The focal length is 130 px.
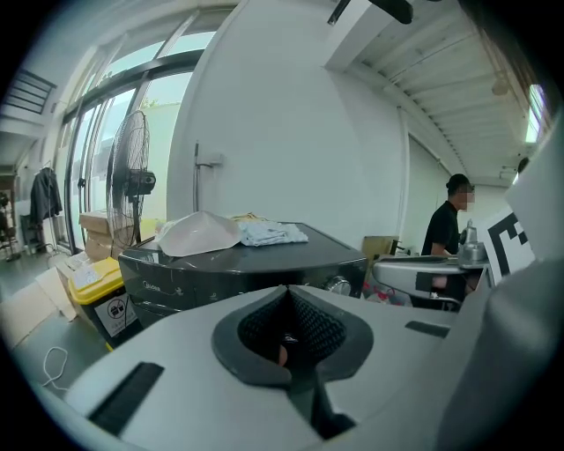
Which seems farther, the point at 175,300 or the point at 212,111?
the point at 212,111

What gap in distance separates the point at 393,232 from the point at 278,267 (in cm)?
179.1

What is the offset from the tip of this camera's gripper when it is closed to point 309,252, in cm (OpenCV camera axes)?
(5.4, 1.6, 20.1)

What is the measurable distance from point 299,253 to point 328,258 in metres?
0.07

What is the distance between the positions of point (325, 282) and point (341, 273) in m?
0.04

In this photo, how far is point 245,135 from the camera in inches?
31.89

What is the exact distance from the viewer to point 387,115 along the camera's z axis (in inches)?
42.39

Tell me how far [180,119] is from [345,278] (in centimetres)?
128.9

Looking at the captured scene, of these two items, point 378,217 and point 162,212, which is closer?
point 162,212

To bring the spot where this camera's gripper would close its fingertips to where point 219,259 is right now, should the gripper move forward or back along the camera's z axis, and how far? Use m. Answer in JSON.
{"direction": "forward", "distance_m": 0.128}

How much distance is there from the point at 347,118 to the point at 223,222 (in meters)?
1.38

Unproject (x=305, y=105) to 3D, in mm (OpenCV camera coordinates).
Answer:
(171, -954, 857)

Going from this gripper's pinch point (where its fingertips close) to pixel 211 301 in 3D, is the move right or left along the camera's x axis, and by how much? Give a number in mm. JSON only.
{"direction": "left", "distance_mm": 136}

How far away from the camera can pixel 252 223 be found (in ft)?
1.50

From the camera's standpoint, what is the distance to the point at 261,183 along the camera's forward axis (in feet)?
2.97

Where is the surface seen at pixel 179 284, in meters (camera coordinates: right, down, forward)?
(-0.183, 0.108, 0.186)

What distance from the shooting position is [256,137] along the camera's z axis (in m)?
0.83

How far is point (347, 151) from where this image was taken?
102.5 cm

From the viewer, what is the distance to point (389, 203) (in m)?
1.28

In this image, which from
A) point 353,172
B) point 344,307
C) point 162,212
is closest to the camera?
point 344,307

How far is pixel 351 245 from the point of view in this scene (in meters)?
1.22

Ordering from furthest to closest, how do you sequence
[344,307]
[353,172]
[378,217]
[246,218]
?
1. [378,217]
2. [353,172]
3. [246,218]
4. [344,307]

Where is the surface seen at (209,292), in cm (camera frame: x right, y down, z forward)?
(-12.9, 12.0, 19.8)

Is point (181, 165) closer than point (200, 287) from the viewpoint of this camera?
No

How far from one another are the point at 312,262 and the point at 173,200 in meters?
0.98

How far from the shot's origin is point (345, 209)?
3.679 ft

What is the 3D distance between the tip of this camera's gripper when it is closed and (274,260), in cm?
15.2
